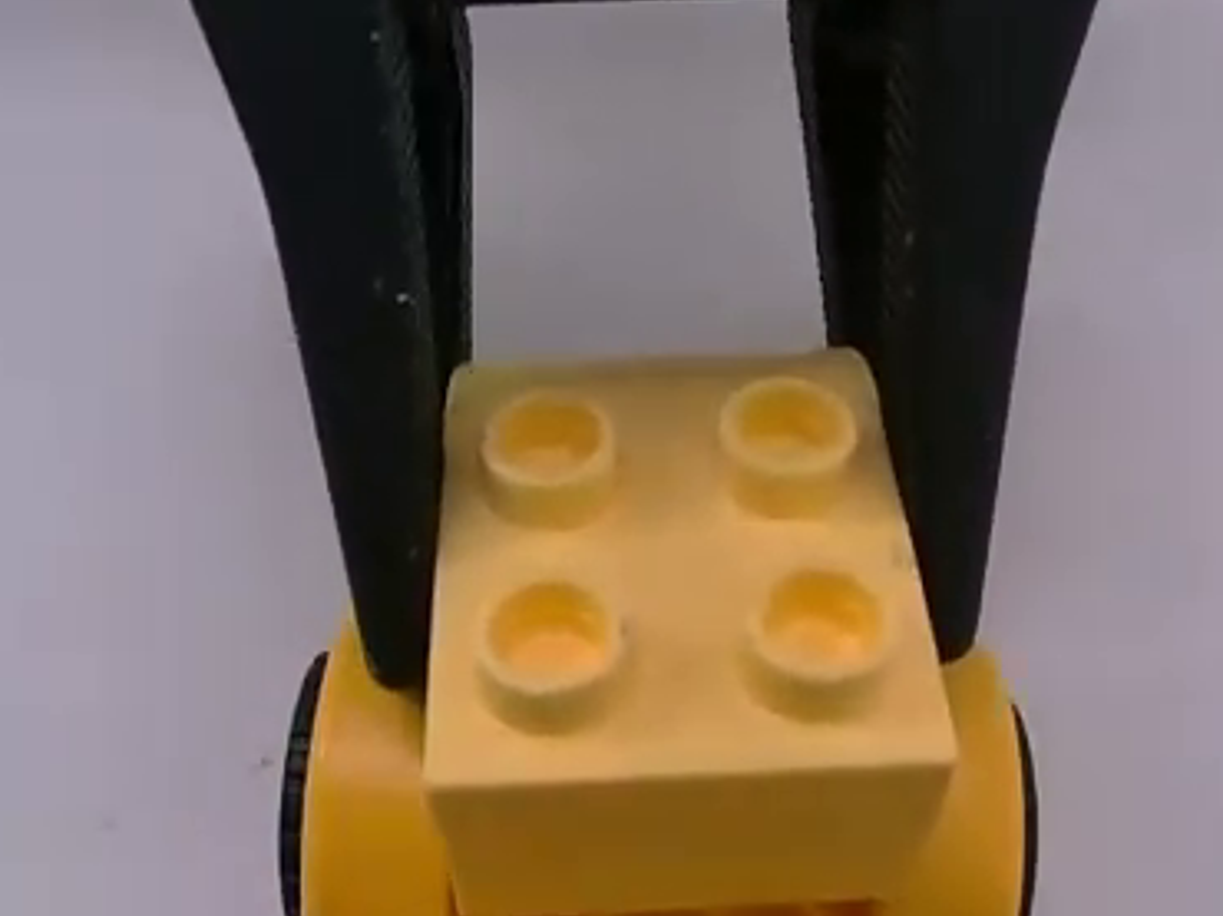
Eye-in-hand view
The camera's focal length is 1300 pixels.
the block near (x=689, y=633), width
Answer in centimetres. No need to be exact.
Roughly 3 centimetres

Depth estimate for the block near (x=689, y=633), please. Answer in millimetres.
Roughly 87 millimetres

